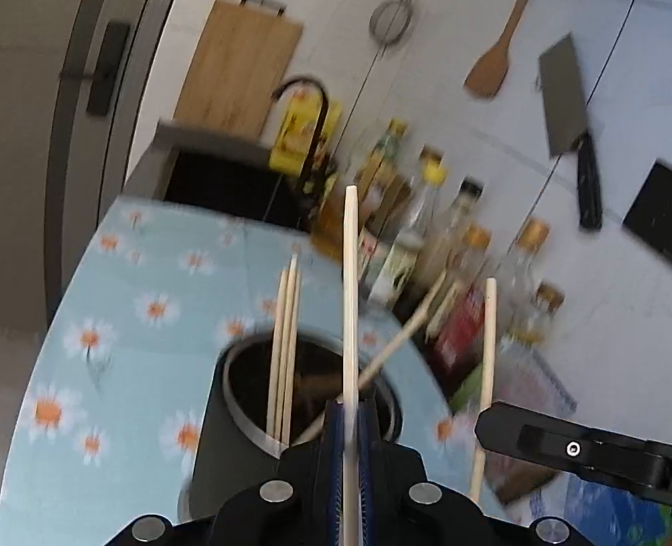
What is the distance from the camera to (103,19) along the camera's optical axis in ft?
2.72

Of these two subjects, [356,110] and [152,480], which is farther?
[356,110]

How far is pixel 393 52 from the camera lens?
98.0cm

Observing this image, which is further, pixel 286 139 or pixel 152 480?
pixel 286 139

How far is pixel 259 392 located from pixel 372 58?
1.10m

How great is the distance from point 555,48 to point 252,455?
2.009 ft

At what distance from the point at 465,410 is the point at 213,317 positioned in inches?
12.43

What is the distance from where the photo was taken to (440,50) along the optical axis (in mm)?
773

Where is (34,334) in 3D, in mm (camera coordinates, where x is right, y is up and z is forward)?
(-1185, -208, 1279)

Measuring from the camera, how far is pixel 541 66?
0.50m

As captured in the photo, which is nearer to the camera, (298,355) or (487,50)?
(298,355)

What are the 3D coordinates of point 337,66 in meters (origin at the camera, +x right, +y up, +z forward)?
(0.000, 0.596, 1.076)

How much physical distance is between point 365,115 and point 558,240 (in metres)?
0.75

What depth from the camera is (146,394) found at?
349 mm

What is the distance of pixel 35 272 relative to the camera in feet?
3.80

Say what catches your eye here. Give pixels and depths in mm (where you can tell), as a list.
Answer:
- pale chopstick (350,291)
- black tap (323,117): 1001 mm
- blue daisy tablecloth (99,345): 373 mm
- black utensil holder (219,431): 188 mm
- cleaver (568,99): 441 mm

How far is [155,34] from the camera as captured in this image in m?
0.90

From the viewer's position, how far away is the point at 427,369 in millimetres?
513
